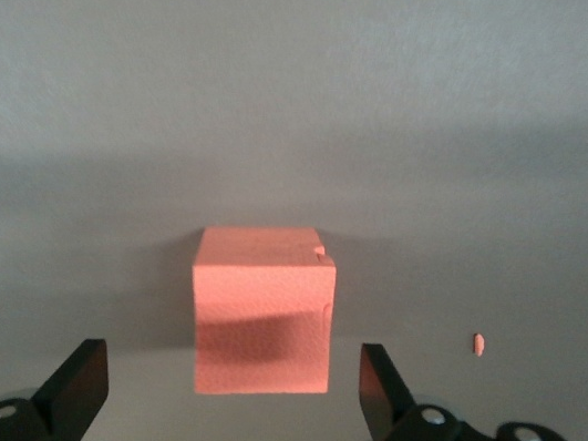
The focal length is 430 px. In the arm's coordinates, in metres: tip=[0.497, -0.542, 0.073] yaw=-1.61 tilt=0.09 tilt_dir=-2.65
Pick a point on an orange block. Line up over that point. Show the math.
Orange block: pixel (265, 311)
Spot straight below the gripper: (235, 349)
Error right in the image: about 0.012 m
Error up in the image: about 0.016 m
Image right, in the arm's axes = (cos(yaw), sin(yaw)) = (cos(-1.61), sin(-1.61)) = (-0.039, -0.999)
Image up, in the arm's axes = (-sin(yaw), cos(yaw)) = (0.999, -0.039)
Move = error right * image right + error up * image up = 0.012 * (-0.039, -0.999) + 0.016 * (0.999, -0.039) = (0.016, -0.013) m
Target = tip + move = (0.497, -0.542) + (0.016, -0.013) = (0.513, -0.555) m
Distance to move = sqrt(0.016^2 + (-0.013)^2) = 0.021 m
Lined up already (within 0.02 m)? 0.021 >= 0.02, so no
